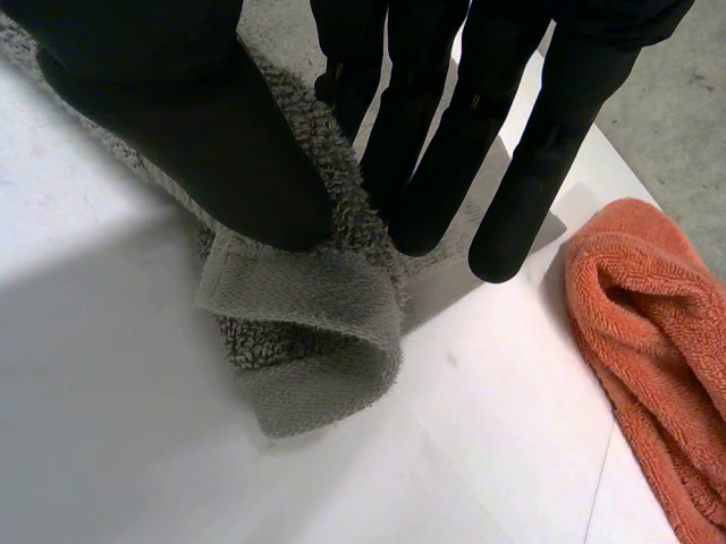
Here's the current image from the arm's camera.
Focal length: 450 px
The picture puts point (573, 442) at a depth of 232 mm.
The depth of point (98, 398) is 121 mm.
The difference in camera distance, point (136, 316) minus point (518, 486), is -59 mm.
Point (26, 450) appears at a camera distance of 108 mm.
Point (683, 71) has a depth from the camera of 506 mm.
